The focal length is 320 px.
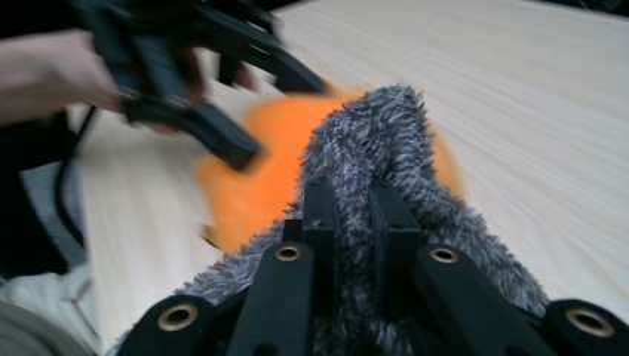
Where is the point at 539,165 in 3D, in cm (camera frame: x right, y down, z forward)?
(16.6, -0.9, 23.6)

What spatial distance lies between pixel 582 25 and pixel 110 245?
0.55 metres

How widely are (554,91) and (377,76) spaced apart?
0.17 metres

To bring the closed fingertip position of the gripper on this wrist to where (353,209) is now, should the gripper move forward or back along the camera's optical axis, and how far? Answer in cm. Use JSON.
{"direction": "back", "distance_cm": 2.5}

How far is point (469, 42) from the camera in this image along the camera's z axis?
39.1cm

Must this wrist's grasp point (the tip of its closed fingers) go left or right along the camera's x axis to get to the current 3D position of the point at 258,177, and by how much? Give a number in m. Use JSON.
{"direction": "left", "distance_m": 0.031}

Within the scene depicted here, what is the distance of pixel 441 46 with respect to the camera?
391 millimetres

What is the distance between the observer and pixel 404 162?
97mm

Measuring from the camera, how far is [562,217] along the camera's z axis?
0.668 feet

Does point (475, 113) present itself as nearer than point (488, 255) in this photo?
No

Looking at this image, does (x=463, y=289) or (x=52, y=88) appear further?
(x=52, y=88)

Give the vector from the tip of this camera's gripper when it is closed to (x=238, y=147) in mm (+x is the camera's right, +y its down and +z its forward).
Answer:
(-42, -20, 28)

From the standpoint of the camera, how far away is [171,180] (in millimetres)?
274

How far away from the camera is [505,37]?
38.8 cm

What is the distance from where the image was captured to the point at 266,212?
12.1 centimetres

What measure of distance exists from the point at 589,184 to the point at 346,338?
9.15 inches

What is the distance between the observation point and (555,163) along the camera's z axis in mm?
236

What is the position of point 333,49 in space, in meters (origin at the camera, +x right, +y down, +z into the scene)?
(0.025, -0.167, 0.421)

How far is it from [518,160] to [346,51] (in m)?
0.25

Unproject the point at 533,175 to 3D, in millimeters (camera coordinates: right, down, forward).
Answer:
(158, -1, 230)

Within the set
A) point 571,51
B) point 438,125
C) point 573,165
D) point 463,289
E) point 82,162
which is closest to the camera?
point 463,289

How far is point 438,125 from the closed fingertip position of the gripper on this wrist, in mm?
206

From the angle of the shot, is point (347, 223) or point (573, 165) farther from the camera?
point (573, 165)

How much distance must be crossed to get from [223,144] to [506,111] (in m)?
0.26

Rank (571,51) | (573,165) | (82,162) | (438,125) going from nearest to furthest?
(573,165), (438,125), (82,162), (571,51)

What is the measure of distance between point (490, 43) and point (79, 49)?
0.41 metres

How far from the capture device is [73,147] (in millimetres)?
301
